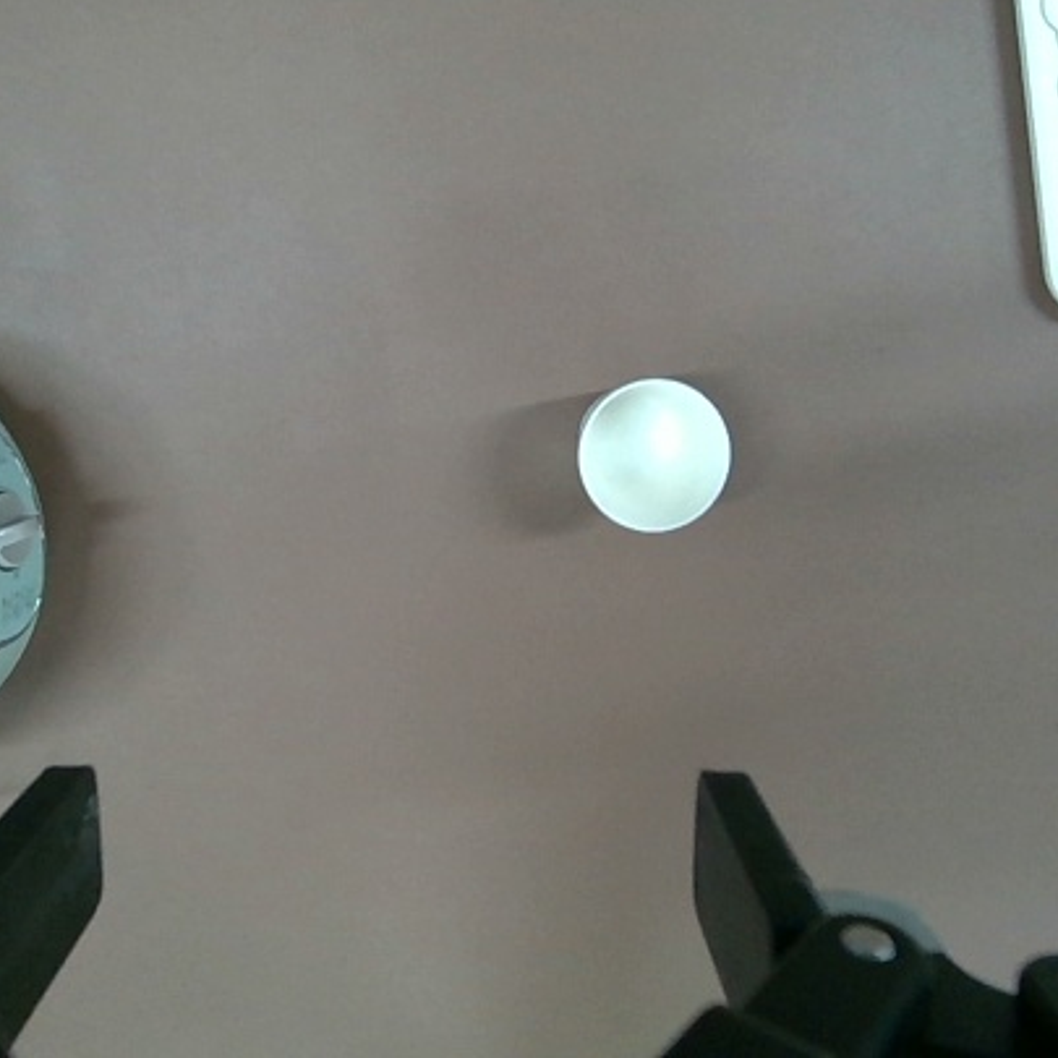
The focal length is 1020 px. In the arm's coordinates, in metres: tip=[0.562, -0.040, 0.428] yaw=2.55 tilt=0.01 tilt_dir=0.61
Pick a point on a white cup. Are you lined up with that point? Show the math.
White cup: pixel (651, 437)
Going straight down, the gripper lands at: (447, 474)
Gap right in the picture: about 0.107 m
Gap up in the picture: about 0.027 m
Picture right, in the arm's axes = (cos(yaw), sin(yaw)) = (cos(2.55), sin(2.55)) = (-0.830, 0.558)
Picture up, in the arm's axes = (-sin(yaw), cos(yaw)) = (-0.558, -0.830)
Move = gap right * picture right + gap up * picture up = 0.107 * (-0.830, 0.558) + 0.027 * (-0.558, -0.830) = (-0.104, 0.037) m
Goal = tip + move = (0.562, -0.040) + (-0.104, 0.037) = (0.458, -0.003) m
Length of the move = sqrt((-0.104)^2 + 0.037^2) = 0.110 m
Lined up (within 0.02 m)? 0.110 >= 0.02, so no
